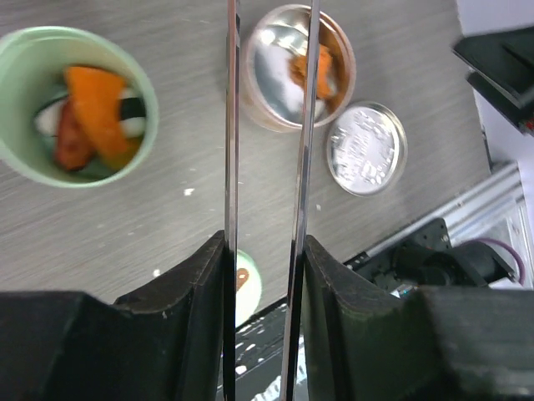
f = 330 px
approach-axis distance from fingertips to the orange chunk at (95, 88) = 7.0 inches.
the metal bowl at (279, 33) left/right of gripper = Right.
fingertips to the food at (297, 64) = 13.5 inches.
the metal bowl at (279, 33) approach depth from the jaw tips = 13.5 inches.
